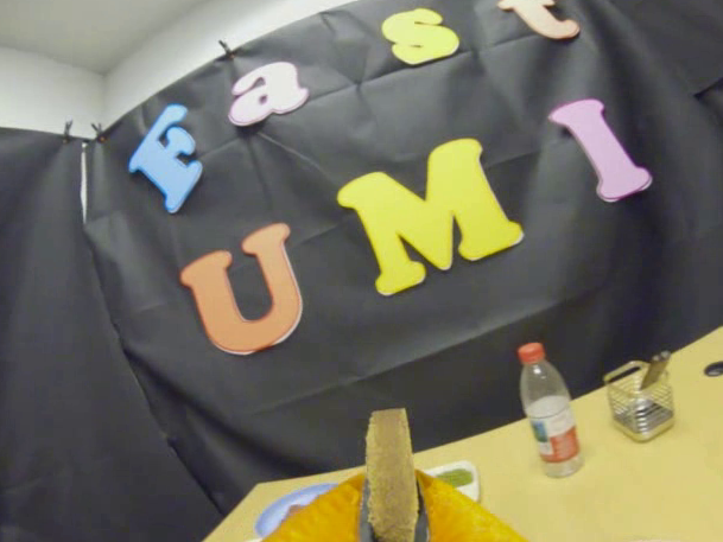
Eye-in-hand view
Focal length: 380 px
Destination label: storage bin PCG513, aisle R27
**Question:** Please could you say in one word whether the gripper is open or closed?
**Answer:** Closed

**Question:** Guess how far the table at <680, 484> is from the lens. Answer in centimeters. Number only.
**Answer:** 25.4

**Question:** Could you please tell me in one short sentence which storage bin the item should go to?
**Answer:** The item should go to storage bin PCG513.

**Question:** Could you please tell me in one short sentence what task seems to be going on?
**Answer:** The gripper seems to be picking up or moving a thin, brown, rough-textured item.

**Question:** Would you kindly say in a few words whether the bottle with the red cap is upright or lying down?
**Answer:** Standing upright

**Question:** Give me the depth of pixel <457, 33>. Answer in centimeters. Number only.
**Answer:** 88.7

